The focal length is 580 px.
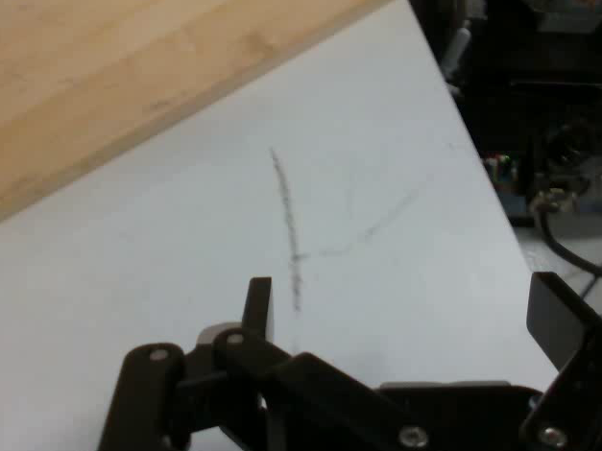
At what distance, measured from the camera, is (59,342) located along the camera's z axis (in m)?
0.321

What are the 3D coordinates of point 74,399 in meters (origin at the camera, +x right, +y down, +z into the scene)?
(-0.120, 0.093, 0.312)

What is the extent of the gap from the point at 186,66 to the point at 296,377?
28.8 cm

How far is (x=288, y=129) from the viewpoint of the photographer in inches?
14.08

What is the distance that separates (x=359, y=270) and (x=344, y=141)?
8.1cm

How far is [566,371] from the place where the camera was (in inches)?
4.51

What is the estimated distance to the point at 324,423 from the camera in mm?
104

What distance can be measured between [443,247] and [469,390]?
222mm

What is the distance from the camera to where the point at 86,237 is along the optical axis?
0.339 metres

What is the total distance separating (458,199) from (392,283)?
6.6 centimetres

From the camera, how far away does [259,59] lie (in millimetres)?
364

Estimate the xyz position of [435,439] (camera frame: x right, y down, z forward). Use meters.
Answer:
(0.021, 0.034, 0.092)

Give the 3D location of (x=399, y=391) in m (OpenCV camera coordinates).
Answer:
(0.020, 0.034, 0.120)

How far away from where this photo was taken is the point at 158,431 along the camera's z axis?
10.2 centimetres

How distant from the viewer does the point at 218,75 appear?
361 mm

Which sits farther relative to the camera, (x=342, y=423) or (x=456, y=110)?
(x=456, y=110)

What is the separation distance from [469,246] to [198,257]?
0.156 m

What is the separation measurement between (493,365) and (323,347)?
0.092 m

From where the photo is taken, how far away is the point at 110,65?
361 millimetres

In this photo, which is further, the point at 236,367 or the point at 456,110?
the point at 456,110

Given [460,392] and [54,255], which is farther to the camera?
[54,255]
